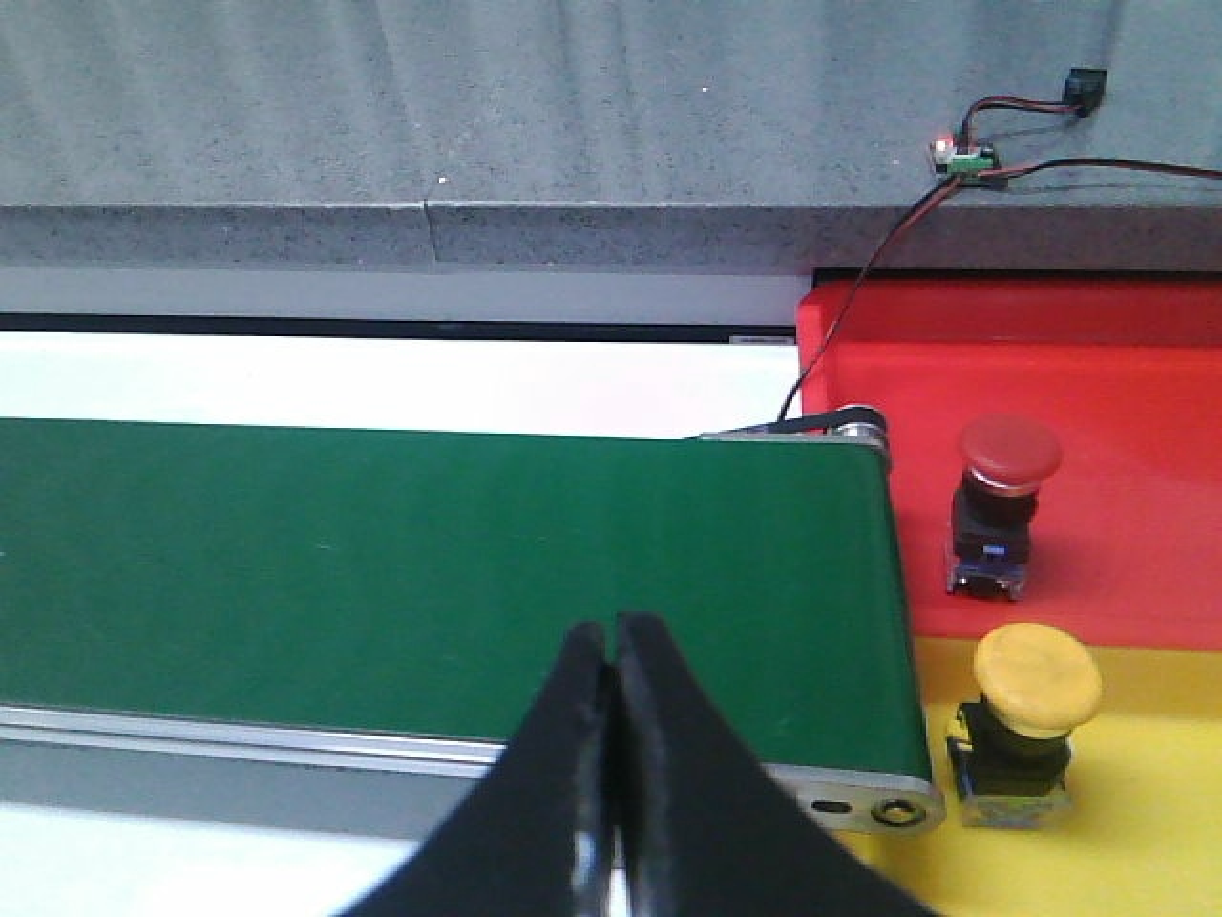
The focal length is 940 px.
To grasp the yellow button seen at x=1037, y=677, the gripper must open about 0.037 m.
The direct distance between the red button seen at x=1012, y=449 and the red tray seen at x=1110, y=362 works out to 0.204 m.
